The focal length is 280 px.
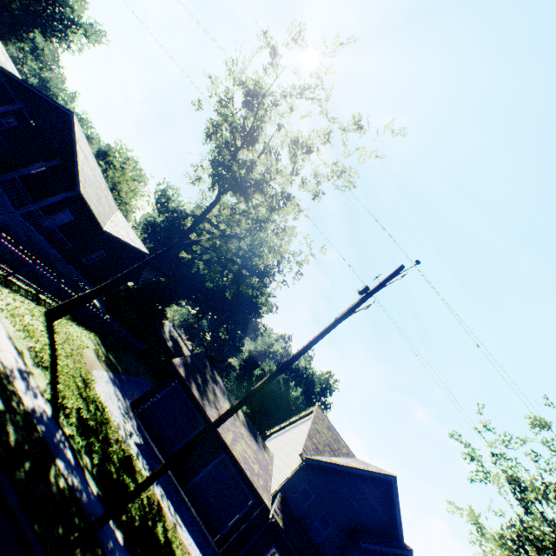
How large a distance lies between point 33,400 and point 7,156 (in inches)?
919

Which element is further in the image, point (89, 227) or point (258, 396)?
point (258, 396)

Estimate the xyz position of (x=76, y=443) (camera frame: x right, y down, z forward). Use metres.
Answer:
(-6.55, 5.39, 9.05)

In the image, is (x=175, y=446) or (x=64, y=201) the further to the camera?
(x=64, y=201)

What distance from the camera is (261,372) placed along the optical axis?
169 ft

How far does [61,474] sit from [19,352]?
4.25 m

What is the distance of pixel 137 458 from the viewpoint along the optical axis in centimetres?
1300

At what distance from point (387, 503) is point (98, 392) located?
65.8 ft

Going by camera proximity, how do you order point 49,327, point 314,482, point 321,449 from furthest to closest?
point 321,449 → point 314,482 → point 49,327

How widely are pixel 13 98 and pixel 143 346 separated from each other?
27666 millimetres

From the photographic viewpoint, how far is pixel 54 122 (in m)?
18.1

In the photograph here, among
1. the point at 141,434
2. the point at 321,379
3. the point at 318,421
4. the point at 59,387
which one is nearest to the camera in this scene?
the point at 59,387

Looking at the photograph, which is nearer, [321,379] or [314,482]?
[314,482]

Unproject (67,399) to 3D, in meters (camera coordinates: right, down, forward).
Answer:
(-7.73, 4.44, 10.20)

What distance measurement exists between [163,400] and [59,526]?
12820 mm

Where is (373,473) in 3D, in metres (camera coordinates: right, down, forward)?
(6.70, 13.68, 19.41)

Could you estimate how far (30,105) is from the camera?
18.1 m

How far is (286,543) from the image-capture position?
17.1 metres

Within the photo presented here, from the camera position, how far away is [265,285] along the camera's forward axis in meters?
49.6

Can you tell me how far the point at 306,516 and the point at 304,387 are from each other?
4011 centimetres

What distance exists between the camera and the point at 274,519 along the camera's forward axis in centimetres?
1644

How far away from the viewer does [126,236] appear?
77.8 feet

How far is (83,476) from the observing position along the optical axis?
26.5 ft
